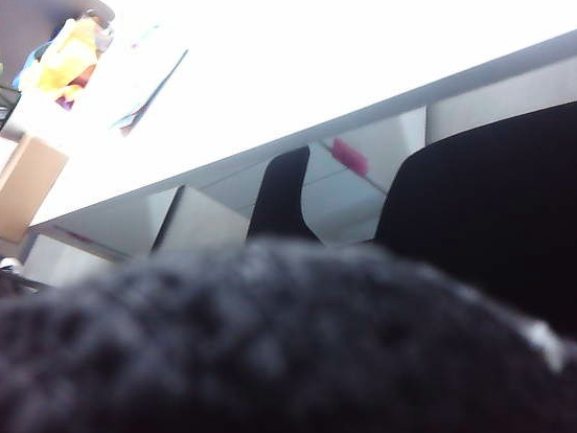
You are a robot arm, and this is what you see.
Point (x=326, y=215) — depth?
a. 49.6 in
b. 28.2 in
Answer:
a
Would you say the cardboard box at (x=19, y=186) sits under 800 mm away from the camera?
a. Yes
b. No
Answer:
b
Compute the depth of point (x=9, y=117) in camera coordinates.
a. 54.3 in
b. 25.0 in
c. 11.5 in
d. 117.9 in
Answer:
a
